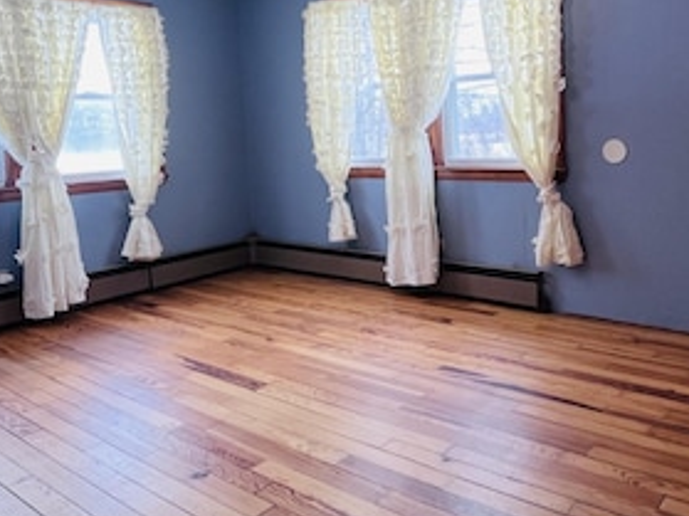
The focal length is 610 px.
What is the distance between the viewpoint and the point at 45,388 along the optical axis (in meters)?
3.13

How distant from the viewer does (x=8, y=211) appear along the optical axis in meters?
4.08

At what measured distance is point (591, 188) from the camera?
3389mm

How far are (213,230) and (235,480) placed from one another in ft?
10.7

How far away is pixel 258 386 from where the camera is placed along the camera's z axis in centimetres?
297

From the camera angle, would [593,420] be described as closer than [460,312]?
Yes

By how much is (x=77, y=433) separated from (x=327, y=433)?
102 cm

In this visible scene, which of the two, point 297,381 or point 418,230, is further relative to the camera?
point 418,230

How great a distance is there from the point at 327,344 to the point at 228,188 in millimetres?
2286

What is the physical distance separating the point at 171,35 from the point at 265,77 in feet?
2.58

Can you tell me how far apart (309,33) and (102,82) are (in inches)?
60.4

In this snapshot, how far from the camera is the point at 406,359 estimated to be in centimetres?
317

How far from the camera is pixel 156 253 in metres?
4.68

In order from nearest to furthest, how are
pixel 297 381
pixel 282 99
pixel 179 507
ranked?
1. pixel 179 507
2. pixel 297 381
3. pixel 282 99

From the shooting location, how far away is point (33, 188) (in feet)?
13.1

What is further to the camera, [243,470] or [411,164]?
[411,164]

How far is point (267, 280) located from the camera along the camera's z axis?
4.98 m

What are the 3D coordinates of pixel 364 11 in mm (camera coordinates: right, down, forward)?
(159, -1799, 4204)

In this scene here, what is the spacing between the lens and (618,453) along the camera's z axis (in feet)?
7.08

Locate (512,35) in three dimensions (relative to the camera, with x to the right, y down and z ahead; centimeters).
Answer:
(101, -134, 341)

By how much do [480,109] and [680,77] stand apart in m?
1.25

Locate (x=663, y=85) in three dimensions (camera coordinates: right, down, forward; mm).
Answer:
(1704, -930, 3011)

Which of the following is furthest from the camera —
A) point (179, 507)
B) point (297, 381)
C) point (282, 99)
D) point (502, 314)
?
point (282, 99)
